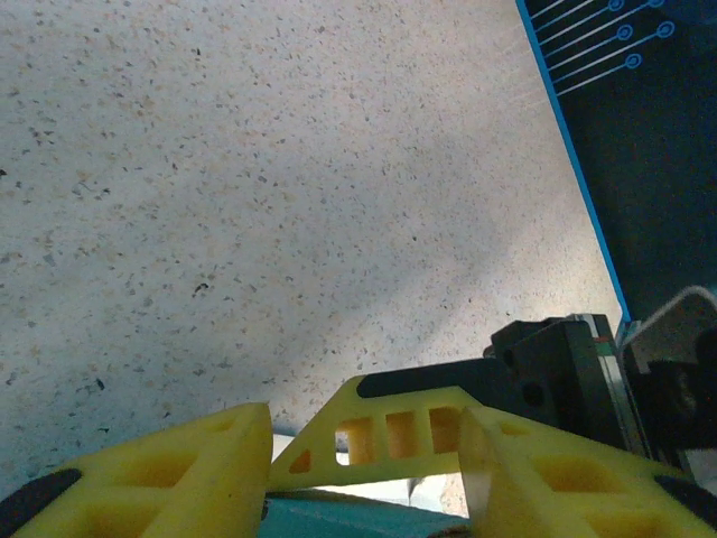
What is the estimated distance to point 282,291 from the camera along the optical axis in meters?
0.22

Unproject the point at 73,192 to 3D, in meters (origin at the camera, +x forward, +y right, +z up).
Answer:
(0.159, -0.105, 0.028)

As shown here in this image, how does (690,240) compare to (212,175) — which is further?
(690,240)

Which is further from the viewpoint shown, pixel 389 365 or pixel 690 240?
pixel 690 240

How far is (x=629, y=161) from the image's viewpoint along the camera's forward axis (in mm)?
595

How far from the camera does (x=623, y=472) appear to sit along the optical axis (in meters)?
0.06

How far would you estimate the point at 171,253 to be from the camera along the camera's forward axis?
0.18 metres

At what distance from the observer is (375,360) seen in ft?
0.83

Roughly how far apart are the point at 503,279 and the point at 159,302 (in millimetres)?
295

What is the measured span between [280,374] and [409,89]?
23.8 centimetres

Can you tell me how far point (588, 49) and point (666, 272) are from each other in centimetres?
33.0

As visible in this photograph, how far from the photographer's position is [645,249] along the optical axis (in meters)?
0.62

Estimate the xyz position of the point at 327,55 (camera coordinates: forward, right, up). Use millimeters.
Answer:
(273, -19, 134)

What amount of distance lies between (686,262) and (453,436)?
65.4 cm

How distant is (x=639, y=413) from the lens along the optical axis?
12.4 cm

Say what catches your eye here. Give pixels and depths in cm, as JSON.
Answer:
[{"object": "blue card", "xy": [359, 521], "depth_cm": 9.0}]

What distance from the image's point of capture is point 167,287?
177mm

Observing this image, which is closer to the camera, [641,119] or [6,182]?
[6,182]
